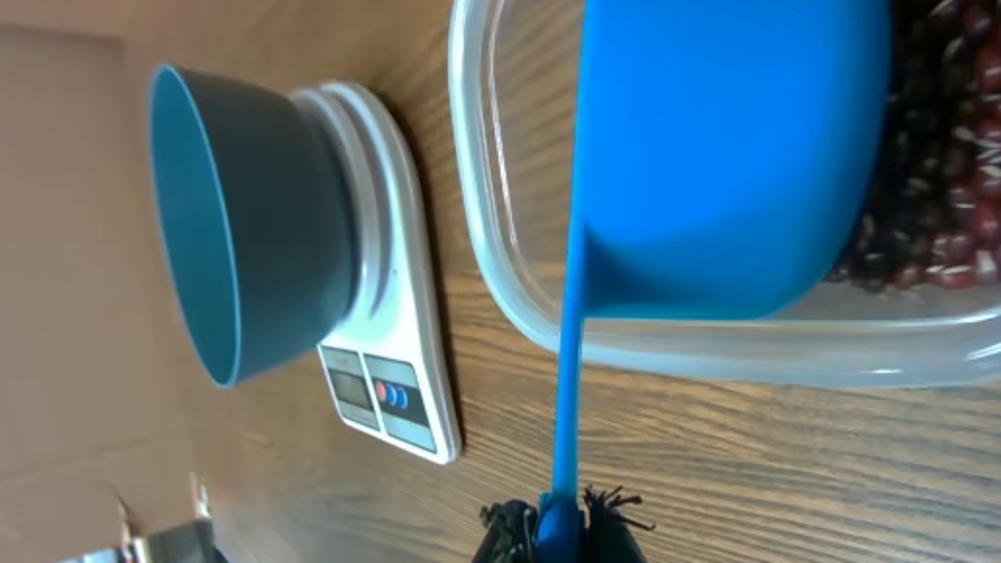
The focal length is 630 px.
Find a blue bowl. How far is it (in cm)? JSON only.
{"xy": [255, 204], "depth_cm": 27.3}
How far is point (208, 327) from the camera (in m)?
0.38
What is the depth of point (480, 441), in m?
0.35
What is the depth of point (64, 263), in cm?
92.6
